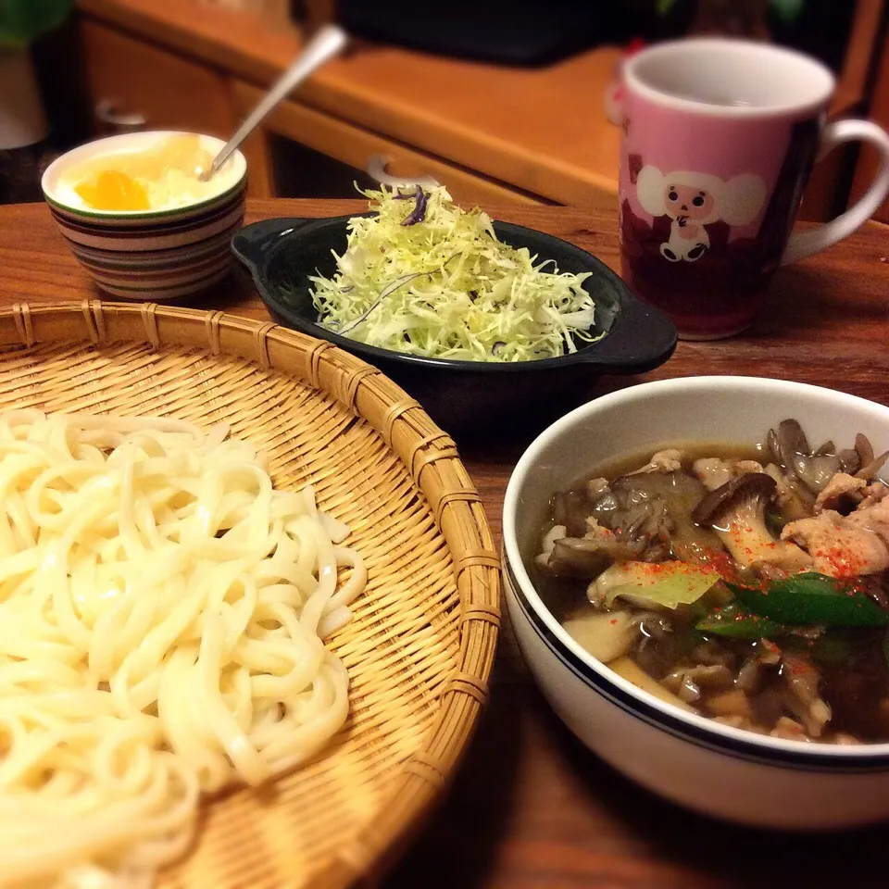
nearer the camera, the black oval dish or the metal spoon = the black oval dish
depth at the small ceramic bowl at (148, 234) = 0.617 m
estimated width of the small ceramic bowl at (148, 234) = 0.087 m
